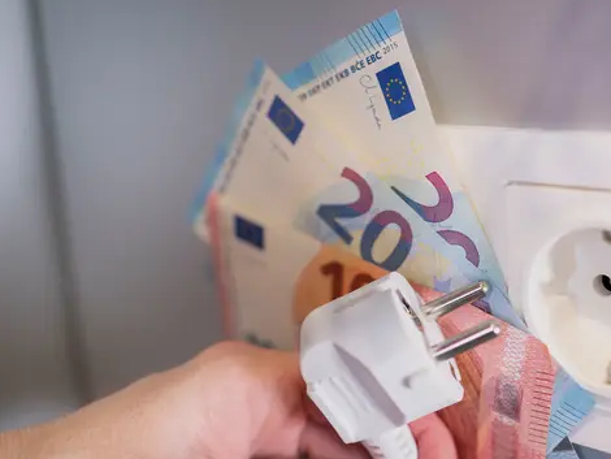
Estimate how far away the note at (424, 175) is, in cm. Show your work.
Edge pixels: (335, 42), (592, 407)
True span: about 12.6 cm
Span in pixels = sqrt((592 - 335)^2 + (407 - 42)^2) = 446 px
Focal length: about 890 px
Depth = focal length * true span / span in pixels = 890 * 12.6 / 446 = 25.1 cm
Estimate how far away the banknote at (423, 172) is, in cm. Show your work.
Edge pixels: (334, 42), (594, 407)
True span: about 12.6 cm
Span in pixels = sqrt((594 - 334)^2 + (407 - 42)^2) = 448 px
Depth = focal length * true span / span in pixels = 890 * 12.6 / 448 = 25.0 cm
